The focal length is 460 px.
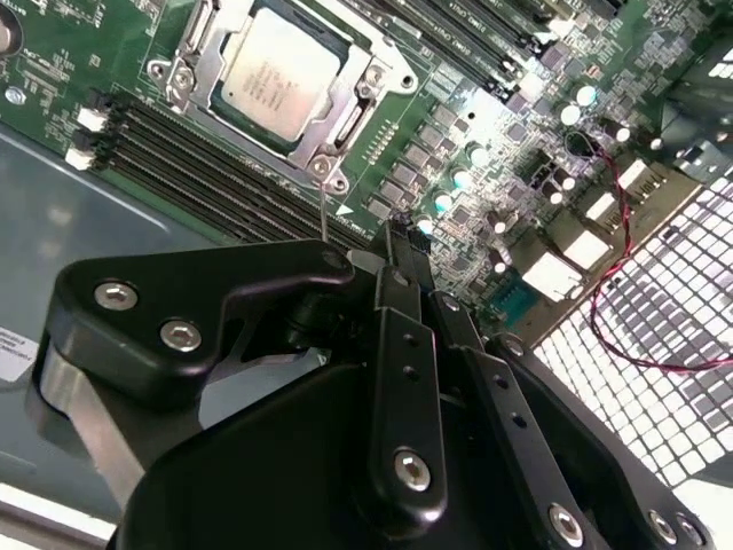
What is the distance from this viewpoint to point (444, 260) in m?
0.24

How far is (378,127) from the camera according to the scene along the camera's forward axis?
0.20 metres

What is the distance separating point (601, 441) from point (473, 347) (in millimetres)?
33

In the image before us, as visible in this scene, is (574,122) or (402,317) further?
(574,122)

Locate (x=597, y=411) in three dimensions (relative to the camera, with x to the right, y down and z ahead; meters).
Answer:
(0.086, 0.052, 0.166)

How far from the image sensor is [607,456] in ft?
0.30

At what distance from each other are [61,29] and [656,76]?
0.25 meters

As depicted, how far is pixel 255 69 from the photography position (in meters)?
0.19

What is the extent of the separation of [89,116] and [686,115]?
252 mm

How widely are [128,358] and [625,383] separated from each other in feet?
0.54

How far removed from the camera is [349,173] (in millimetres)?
216

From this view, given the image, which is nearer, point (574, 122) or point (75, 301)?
point (75, 301)

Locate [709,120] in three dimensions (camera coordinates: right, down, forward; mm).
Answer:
(137, -60, 178)

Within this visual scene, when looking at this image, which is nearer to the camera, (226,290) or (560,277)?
(226,290)

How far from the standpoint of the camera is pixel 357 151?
0.693 ft

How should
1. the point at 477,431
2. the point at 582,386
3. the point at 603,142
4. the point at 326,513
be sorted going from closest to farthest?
the point at 326,513 → the point at 477,431 → the point at 582,386 → the point at 603,142

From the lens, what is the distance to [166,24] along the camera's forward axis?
0.19 meters

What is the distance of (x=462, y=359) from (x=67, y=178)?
20.8 cm

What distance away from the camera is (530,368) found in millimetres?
113

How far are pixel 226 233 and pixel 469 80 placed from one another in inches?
5.40

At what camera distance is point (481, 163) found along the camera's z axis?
0.20 meters

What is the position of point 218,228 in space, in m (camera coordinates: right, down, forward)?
(-0.075, -0.022, 0.231)

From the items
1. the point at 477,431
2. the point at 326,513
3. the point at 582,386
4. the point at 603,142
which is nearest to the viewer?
the point at 326,513
